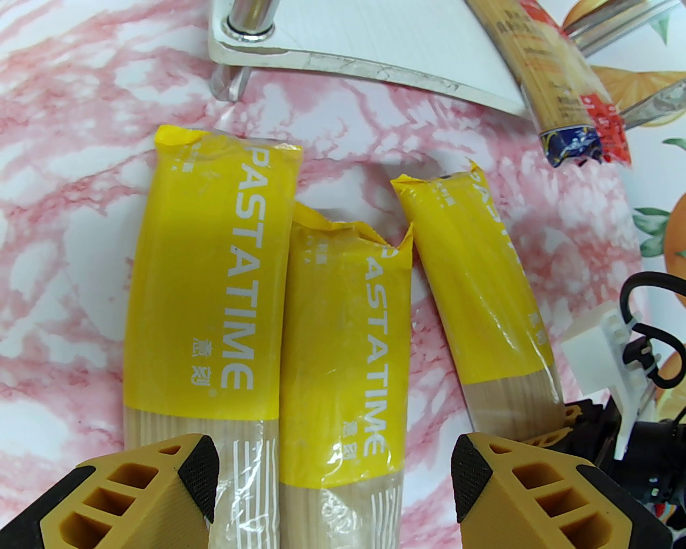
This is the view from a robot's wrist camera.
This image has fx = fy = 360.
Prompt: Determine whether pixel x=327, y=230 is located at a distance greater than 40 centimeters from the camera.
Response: No

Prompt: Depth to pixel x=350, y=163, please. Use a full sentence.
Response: The camera is separated from pixel x=350, y=163 by 24.5 centimeters.

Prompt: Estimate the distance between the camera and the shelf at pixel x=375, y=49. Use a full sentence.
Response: The distance from the camera to the shelf at pixel x=375, y=49 comes out to 19.1 centimeters.

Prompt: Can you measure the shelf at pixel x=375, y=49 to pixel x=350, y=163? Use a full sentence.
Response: The actual distance between the shelf at pixel x=375, y=49 and pixel x=350, y=163 is close to 8.5 centimeters.

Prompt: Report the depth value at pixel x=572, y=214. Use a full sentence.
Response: The distance from the camera to pixel x=572, y=214 is 37.6 centimeters.

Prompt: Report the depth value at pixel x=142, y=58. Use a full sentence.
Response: Measured from the camera, pixel x=142, y=58 is 19.4 centimeters away.

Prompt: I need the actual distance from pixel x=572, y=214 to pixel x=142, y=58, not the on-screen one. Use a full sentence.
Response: The distance of pixel x=572, y=214 from pixel x=142, y=58 is about 48.3 centimeters.

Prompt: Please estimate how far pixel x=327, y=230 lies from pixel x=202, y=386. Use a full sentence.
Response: A string stretched from pixel x=327, y=230 to pixel x=202, y=386 would measure 10.8 centimeters.

